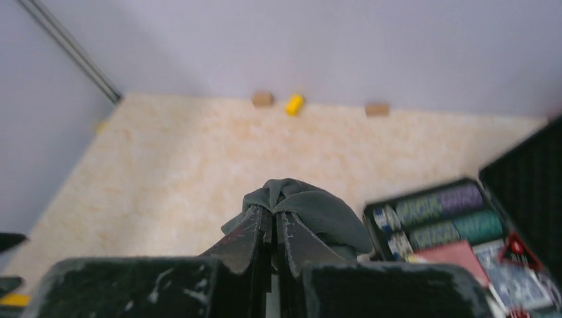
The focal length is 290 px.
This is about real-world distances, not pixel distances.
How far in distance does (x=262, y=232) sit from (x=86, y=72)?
0.950 m

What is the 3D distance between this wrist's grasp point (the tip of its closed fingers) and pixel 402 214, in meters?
0.407

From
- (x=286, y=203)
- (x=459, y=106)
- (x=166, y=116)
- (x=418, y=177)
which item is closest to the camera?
(x=286, y=203)

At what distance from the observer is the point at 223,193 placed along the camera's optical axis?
642 mm

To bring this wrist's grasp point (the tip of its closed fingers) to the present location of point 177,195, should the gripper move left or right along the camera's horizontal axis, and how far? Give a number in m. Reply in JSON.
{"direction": "left", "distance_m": 0.234}

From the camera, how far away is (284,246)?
8.3 centimetres

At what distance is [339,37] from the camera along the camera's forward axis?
0.568 m

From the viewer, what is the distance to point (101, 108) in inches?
34.64

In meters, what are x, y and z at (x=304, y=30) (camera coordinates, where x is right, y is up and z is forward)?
(0.047, 0.263, 0.576)

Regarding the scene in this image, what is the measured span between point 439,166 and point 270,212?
1.905 feet

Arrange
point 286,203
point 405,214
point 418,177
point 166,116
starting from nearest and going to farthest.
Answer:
point 286,203
point 405,214
point 418,177
point 166,116

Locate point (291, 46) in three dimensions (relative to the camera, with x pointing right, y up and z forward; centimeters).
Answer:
(2.3, 24.6, 61.5)

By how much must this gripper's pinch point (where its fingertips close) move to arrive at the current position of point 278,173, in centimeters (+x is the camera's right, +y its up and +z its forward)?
(-0.3, -0.7, 49.8)

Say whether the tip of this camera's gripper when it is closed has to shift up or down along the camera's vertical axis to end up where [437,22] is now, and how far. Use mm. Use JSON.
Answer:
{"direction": "up", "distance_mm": 264}

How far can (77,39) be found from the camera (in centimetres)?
74.9

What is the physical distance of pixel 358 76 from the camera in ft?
2.092

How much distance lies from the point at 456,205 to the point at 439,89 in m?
0.268

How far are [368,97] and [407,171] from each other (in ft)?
0.660

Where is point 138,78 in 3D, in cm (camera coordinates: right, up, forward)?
(-41.6, 24.1, 83.2)

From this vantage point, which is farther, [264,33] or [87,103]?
[87,103]

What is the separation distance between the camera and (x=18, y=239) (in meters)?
0.366

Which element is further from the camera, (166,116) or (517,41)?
(166,116)

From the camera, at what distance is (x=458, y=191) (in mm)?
495

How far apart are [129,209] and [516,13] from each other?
83.7cm

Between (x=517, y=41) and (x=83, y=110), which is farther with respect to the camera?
(x=83, y=110)

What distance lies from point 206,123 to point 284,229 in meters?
0.712

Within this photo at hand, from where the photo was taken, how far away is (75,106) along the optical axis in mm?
801
